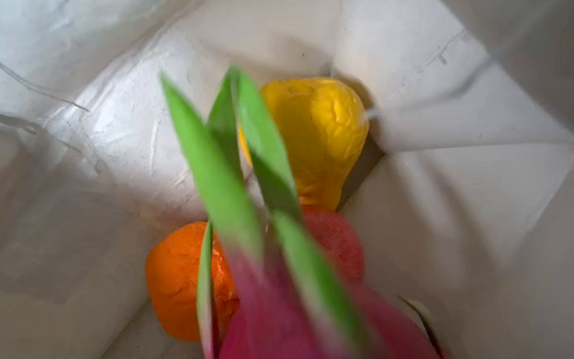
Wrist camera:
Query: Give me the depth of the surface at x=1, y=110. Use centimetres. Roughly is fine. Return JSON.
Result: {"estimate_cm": 14}
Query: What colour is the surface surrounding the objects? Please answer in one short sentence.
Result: The surrounding surface is white to pale grey.
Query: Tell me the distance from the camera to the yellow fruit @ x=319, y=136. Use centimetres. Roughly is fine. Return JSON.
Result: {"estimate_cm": 18}
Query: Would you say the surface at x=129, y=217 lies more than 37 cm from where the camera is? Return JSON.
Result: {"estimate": false}
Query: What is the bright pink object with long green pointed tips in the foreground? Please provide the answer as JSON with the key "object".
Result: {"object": "dragon fruit"}
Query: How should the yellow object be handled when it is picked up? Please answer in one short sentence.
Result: It should be grasped gently around its body, without squeezing it hard or knocking the neighbouring objects.
